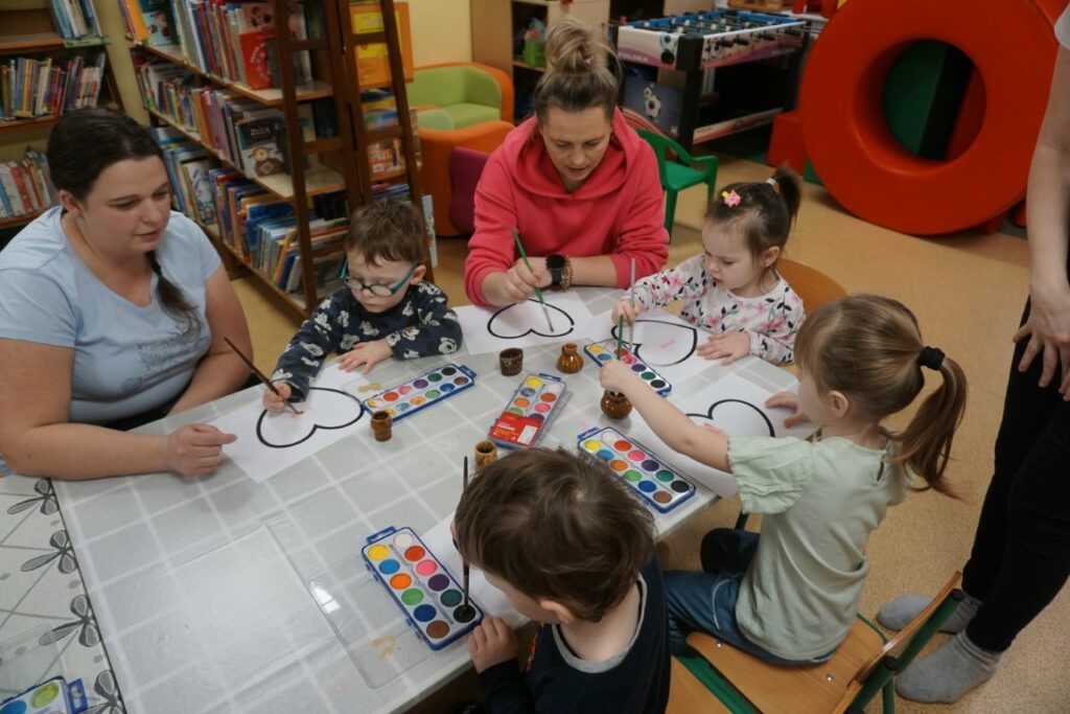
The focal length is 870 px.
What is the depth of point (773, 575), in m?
1.158
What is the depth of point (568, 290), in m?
1.621
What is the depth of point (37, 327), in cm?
118.2
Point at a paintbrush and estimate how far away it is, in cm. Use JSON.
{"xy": [462, 560], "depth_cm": 102.9}
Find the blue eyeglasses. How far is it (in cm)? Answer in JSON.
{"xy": [375, 285], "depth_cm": 140.1}
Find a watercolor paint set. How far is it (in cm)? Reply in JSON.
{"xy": [420, 586], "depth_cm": 100.6}
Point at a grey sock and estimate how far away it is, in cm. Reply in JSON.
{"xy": [948, 672], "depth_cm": 143.8}
